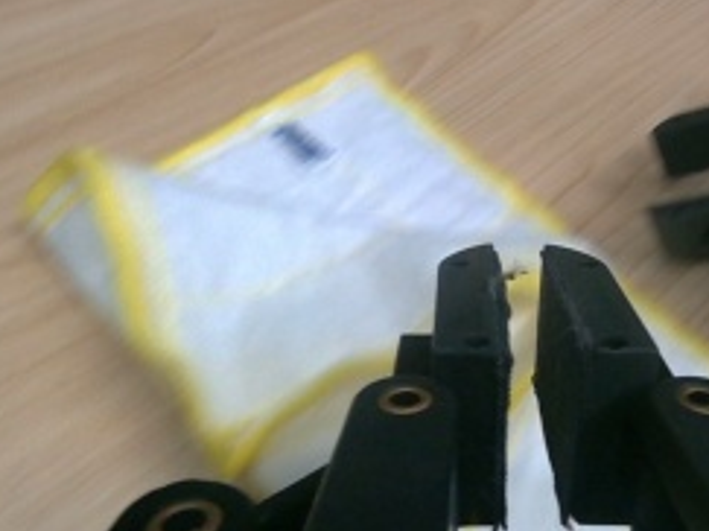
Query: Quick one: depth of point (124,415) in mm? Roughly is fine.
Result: 179 mm.
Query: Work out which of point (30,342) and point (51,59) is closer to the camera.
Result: Point (30,342).
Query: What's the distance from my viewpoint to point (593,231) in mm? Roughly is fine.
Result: 226 mm.
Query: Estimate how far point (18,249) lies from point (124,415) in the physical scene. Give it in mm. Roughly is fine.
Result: 68 mm.
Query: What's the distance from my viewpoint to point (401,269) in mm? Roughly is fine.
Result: 197 mm.
